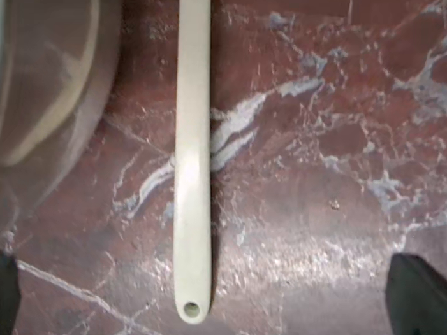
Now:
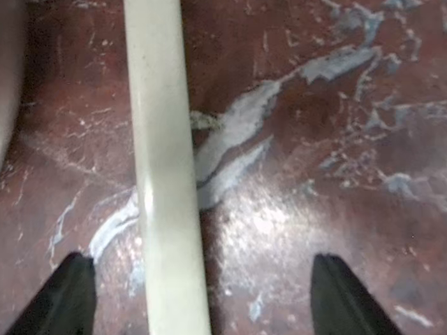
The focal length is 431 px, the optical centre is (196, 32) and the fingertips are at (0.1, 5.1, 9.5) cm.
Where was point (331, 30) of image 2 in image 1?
[297, 66]
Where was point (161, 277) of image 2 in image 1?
[183, 208]
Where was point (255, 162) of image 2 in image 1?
[247, 143]
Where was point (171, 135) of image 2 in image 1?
[198, 121]
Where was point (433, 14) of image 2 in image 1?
[354, 62]
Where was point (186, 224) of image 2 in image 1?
[202, 177]
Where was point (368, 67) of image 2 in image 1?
[317, 90]
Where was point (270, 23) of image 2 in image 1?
[262, 59]
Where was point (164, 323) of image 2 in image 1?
[182, 237]
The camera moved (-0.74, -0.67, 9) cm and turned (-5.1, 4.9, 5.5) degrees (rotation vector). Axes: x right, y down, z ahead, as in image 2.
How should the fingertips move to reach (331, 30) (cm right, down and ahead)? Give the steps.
Match in image 1: (297, 66)
Lens distortion: small
With the camera's turn undone = (297, 66) rotated by (5.1, -4.9, -5.5) degrees = (260, 19)
Disparity in x = 260 - 331 = -71 px
Pixels from centre = 260 - 196 = 64 px
Depth = (focal length * move right - pixels from centre * move ahead) / disparity = (431 * (-0.74) - 64 * 9) / (-71) = (-318.94 - 576) / (-71) = -894.94 / (-71) = 12.6 cm
Right of the camera = (x - centre x) * depth / focal length = (331 - 196) * 12.6 / 431 = 3.9 cm
Down from the camera = (y - centre y) * depth / focal length = (30 - 32) * 12.6 / 431 = -0.1 cm
Offset = (right, down, depth) - fingertips = (3.9, -0.1, 12.6) - (0.1, 5.1, 9.5) = (3.8, -5.2, 3.1) cm
Is that point where the fingertips would close? no
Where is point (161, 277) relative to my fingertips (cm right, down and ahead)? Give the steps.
Match in image 1: (183, 208)
Lens distortion: small
With the camera's turn undone = (183, 208) rotated by (5.1, -4.9, -5.5) degrees = (162, 168)
Disparity in y = 168 - 277 = -109 px
Pixels from centre = 168 - 32 = 136 px
Depth = (focal length * move down - pixels from centre * move ahead) / disparity = (431 * (-0.67) - 136 * 9) / (-109) = (-288.77 - 1224) / (-109) = -1512.77 / (-109) = 13.9 cm
Right of the camera: about -1.1 cm
Down from the camera: about 7.4 cm
Offset = (right, down, depth) - fingertips = (-1.1, 7.4, 13.9) - (0.1, 5.1, 9.5) = (-1.2, 2.3, 4.4) cm
Is that point where the fingertips would close? no
